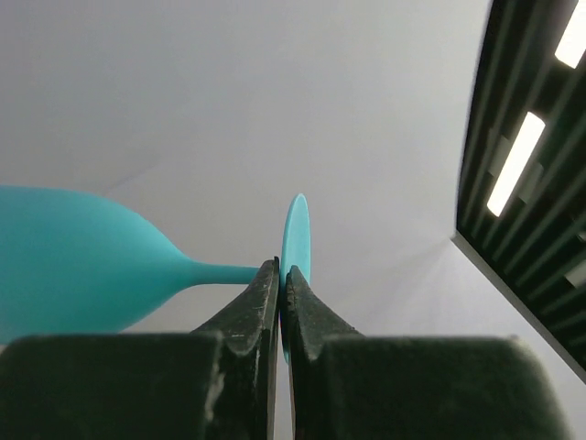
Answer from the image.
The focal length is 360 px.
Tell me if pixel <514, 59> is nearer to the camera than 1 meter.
No
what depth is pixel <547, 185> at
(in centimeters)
Roughly 246.5 centimeters.
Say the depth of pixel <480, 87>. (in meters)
It's about 2.523 meters away.
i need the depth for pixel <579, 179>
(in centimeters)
The depth is 224.8 centimeters.
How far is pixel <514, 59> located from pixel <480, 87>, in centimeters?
About 29.5 centimeters.
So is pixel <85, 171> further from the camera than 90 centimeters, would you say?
No
